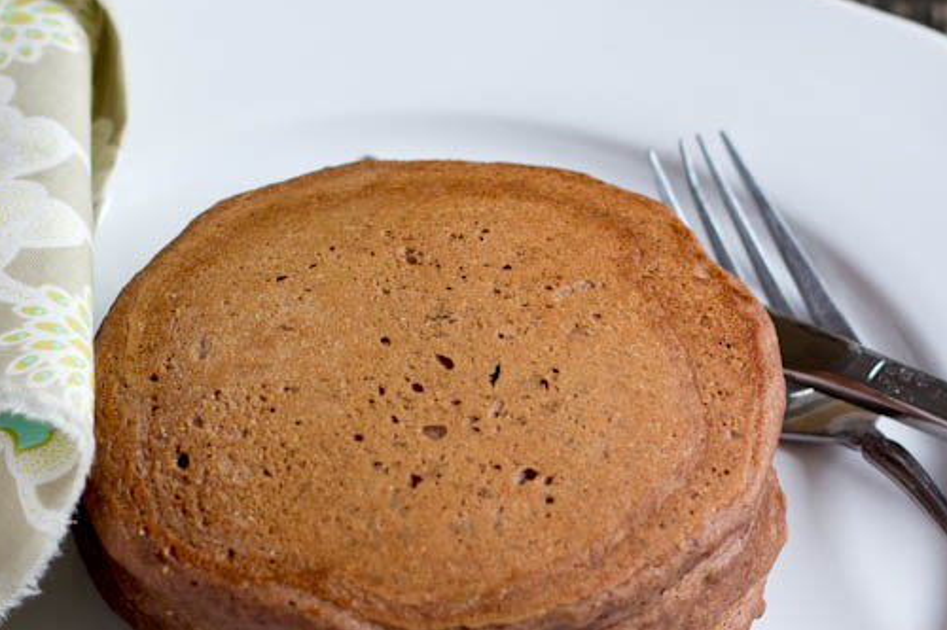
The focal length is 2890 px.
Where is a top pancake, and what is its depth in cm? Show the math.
Location: (428, 407)
Edge pixels: (99, 436), (781, 385)
Span in the image = sqrt((781 - 99)^2 + (436 - 385)^2) = 684 px
True span: about 10.0 cm
Distance = focal length * true span / span in the image = 2890 * 10.0 / 684 = 42.3 cm
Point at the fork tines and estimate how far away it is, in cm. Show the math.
Location: (747, 233)
Edge pixels: (654, 150), (851, 333)
Span in the image = sqrt((851 - 654)^2 + (333 - 150)^2) = 269 px
True span: about 4.5 cm
Distance = focal length * true span / span in the image = 2890 * 4.5 / 269 = 48.3 cm
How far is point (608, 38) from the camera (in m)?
0.51
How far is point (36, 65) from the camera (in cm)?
46.2
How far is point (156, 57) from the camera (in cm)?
50.8
